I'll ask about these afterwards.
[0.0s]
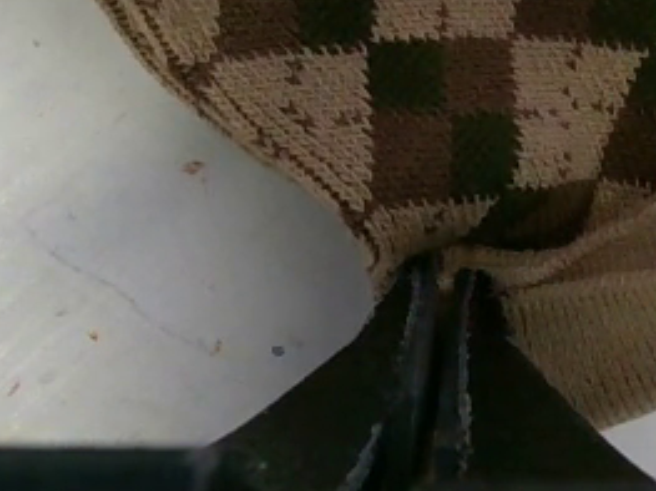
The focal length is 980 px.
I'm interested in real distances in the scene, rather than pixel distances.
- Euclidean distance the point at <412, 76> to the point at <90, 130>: 45 mm
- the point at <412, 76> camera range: 140 mm
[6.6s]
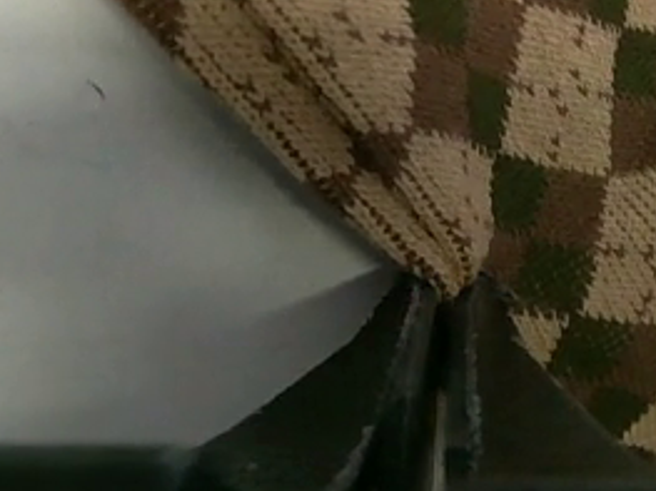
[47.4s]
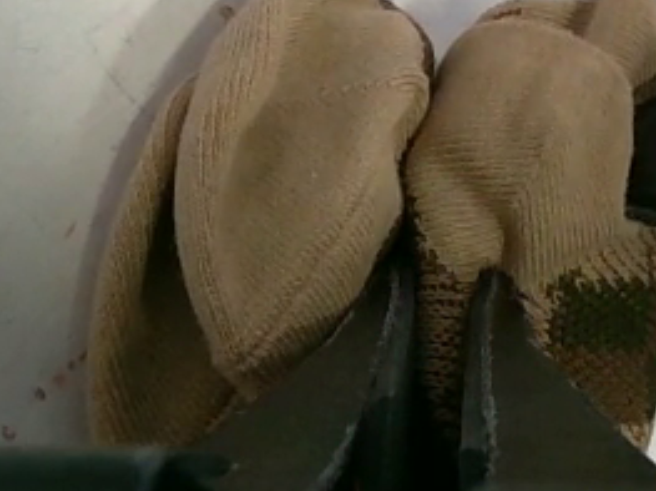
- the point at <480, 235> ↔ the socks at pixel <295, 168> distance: 28 mm
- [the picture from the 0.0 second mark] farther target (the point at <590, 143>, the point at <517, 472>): the point at <590, 143>
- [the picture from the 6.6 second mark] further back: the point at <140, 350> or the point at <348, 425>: the point at <140, 350>
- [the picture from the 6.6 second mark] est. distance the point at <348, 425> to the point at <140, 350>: 52 mm
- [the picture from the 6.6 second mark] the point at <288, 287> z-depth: 143 mm
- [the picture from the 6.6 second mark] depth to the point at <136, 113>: 129 mm
